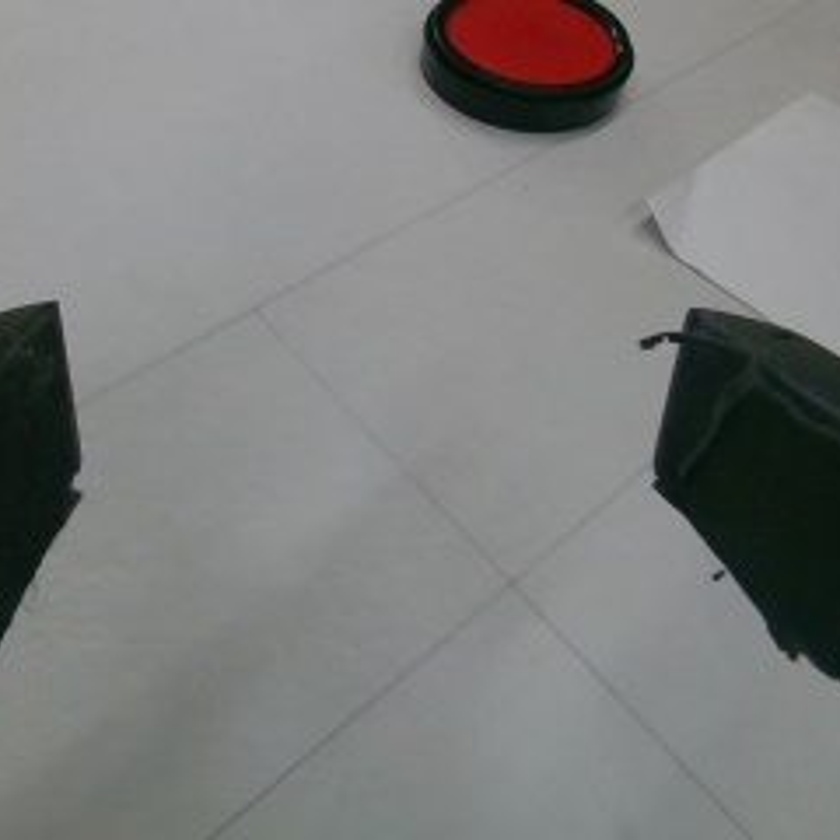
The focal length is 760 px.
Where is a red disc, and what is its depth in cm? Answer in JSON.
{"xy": [537, 43], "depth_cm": 24.6}
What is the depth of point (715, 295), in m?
0.207
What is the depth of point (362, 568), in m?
0.158
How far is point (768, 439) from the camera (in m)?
0.081
